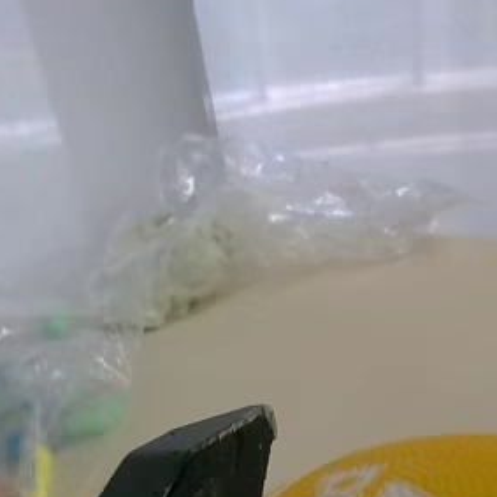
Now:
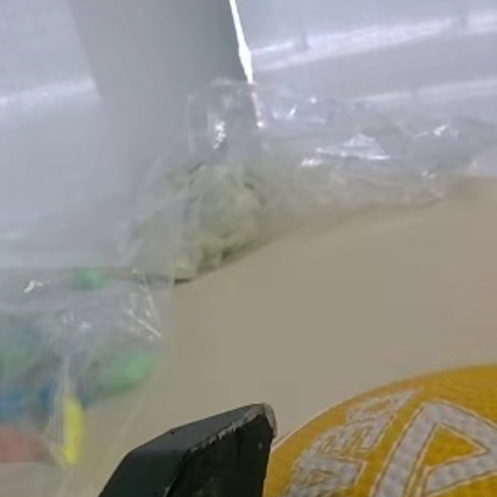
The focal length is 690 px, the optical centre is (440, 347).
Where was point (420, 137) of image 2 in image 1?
[383, 197]
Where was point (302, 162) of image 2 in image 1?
[270, 217]
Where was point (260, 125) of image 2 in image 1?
[229, 181]
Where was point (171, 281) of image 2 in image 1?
[140, 330]
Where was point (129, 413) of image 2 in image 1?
[97, 460]
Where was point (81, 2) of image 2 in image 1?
[54, 56]
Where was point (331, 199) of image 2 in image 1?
[296, 253]
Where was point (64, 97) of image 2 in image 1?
[32, 146]
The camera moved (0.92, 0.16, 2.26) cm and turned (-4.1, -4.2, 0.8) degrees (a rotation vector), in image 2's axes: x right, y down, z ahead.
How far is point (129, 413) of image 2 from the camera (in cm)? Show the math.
In image 1: (97, 460)
Lens distortion: small
Corrected for the turn = (97, 460) rotated by (4.1, 4.2, -0.8) degrees = (162, 411)
Disparity in x = 162 − 129 = 33 px
Pixels from centre = 162 − 440 = -278 px
Depth = (focal length × move right − pixels from centre × move ahead) ÷ disparity = (690 × 0.92 − (-278) × 2.26) ÷ 33 = (634.8 − (-628.28)) ÷ 33 = 1263.08 ÷ 33 = 38.3 cm
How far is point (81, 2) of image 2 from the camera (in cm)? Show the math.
In image 1: (54, 56)
Lens distortion: too large to triangulate
Estimated depth ≈ 68.0 cm
